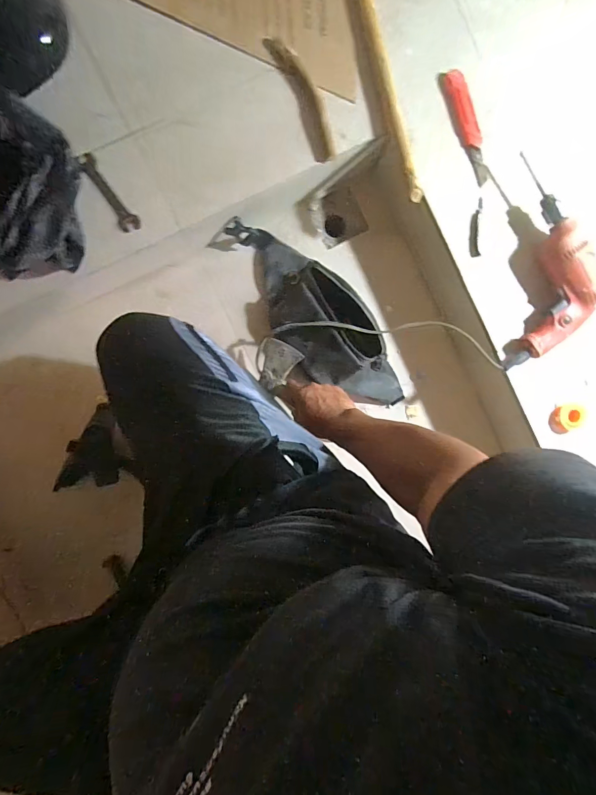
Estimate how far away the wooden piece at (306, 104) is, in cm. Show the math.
Opposite edges: (276, 37), (331, 159)
Actual size across the view ≈ 21.8 cm
Apparent size = √((331 - 276)² + (159 - 37)²) = 134 px
Focal length ≈ 370 px
Distance = focal length · actual size / apparent size = 370 · 21.8 / 134 = 60.2 cm
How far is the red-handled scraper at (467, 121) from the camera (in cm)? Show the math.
Opposite edges: (448, 71), (486, 182)
Actual size across the view ≈ 20.1 cm
Apparent size = √((486 - 448)² + (182 - 71)²) = 117 px
Distance = focal length · actual size / apparent size = 370 · 20.1 / 117 = 63.6 cm
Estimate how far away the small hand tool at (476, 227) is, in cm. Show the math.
Opposite edges: (478, 197), (475, 258)
Actual size across the view ≈ 10.5 cm
Apparent size = √((478 - 475)² + (258 - 197)²) = 61 px
Distance = focal length · actual size / apparent size = 370 · 10.5 / 61 = 63.7 cm
